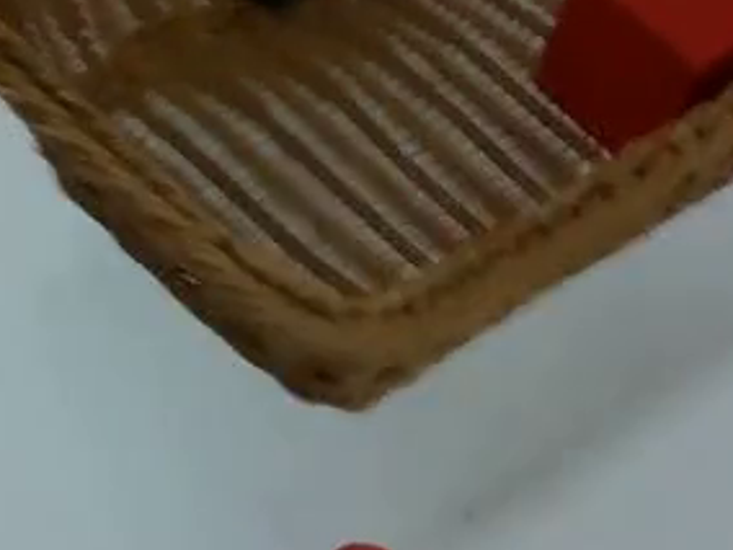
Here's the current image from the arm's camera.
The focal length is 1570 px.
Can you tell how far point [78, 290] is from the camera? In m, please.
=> 0.703 m
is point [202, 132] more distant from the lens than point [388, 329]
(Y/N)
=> Y
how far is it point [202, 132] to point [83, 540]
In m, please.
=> 0.193 m
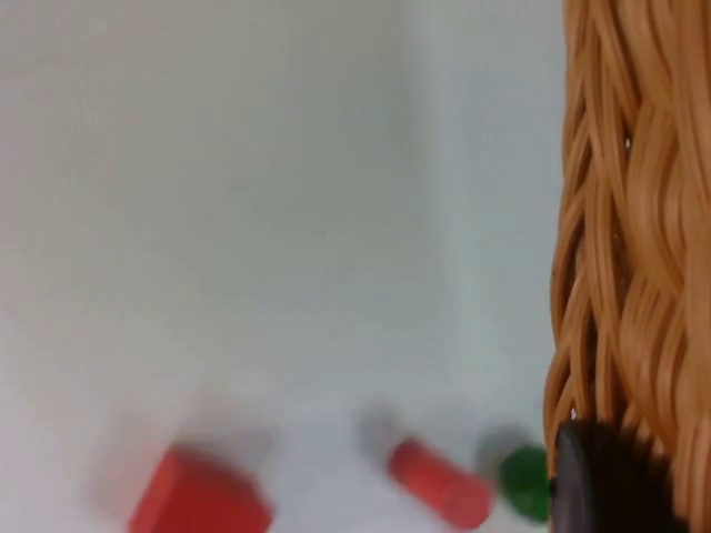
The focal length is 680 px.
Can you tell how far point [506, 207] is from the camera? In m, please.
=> 0.403 m
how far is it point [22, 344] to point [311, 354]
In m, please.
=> 0.138 m
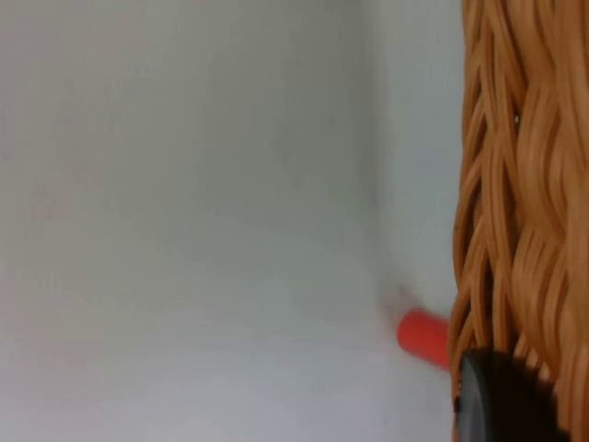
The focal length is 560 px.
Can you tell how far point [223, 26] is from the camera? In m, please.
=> 0.297 m
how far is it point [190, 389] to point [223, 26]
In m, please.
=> 0.192 m
